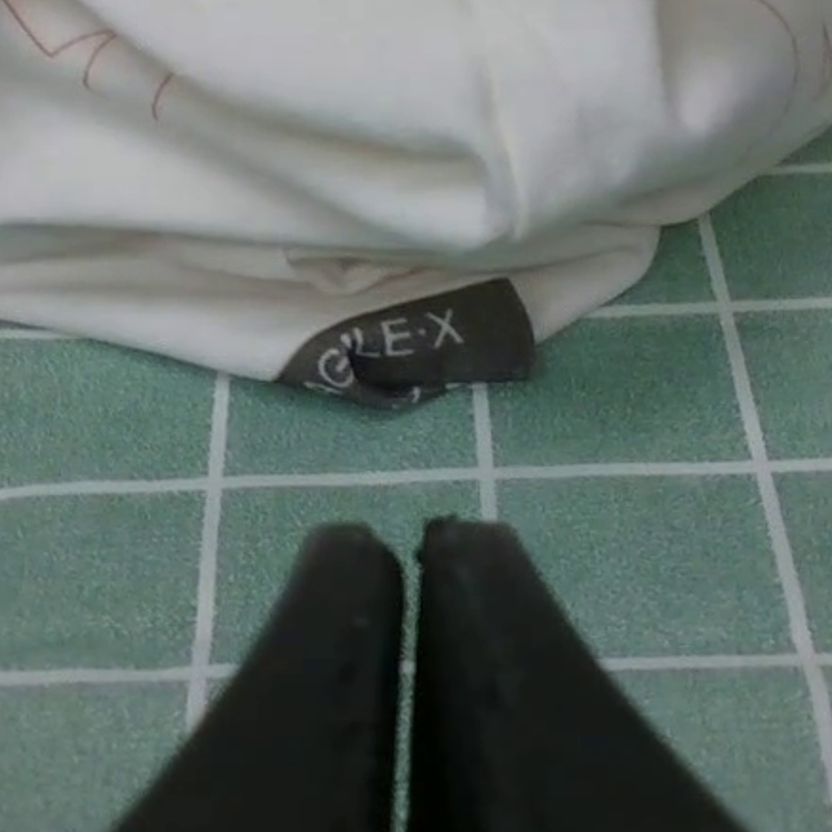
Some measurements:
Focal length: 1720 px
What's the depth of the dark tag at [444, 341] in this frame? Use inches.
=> 11.6 inches.
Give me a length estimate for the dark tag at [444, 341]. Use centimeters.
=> 4.5 centimeters.
